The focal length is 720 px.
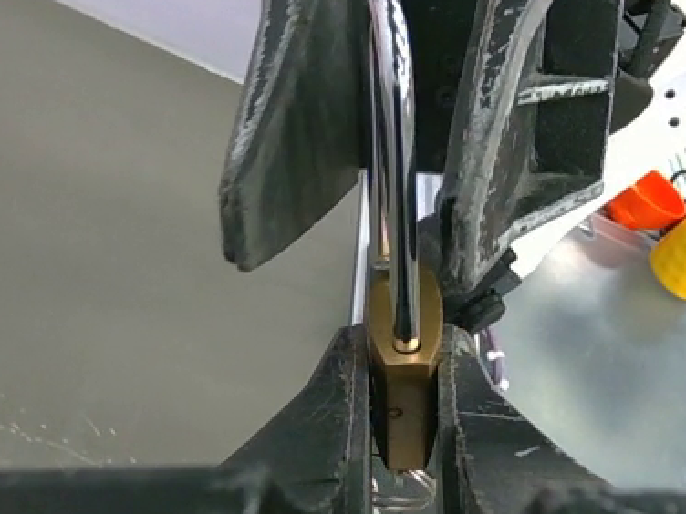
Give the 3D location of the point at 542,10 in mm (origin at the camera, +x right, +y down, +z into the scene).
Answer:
(33, -41, 115)

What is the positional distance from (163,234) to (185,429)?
0.537ft

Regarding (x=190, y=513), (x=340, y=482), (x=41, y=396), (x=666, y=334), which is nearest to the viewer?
(x=190, y=513)

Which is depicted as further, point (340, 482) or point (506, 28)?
point (506, 28)

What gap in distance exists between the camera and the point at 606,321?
0.771m

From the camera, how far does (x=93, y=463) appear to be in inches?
17.78

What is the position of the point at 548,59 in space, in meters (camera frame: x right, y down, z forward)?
(0.044, -0.042, 0.148)

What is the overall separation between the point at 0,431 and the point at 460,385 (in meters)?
0.407

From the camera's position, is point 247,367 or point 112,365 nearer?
point 112,365

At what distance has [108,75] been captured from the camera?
654 millimetres

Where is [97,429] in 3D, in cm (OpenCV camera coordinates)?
(-15.4, 10.9, 46.5)

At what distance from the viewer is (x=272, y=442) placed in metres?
0.089

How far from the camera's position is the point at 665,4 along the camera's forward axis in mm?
269

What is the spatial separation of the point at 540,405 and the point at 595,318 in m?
0.164

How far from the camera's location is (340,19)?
128 millimetres

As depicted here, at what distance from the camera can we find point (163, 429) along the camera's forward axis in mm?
484

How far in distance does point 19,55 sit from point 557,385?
56.4cm

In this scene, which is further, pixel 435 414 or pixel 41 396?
pixel 41 396

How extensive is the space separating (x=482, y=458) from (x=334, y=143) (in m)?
0.070

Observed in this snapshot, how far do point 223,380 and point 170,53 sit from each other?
35.0 cm

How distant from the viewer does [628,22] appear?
0.269m

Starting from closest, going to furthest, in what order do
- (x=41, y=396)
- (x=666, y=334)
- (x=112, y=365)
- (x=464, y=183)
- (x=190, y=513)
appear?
(x=190, y=513)
(x=464, y=183)
(x=41, y=396)
(x=112, y=365)
(x=666, y=334)

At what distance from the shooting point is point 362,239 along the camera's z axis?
675 mm
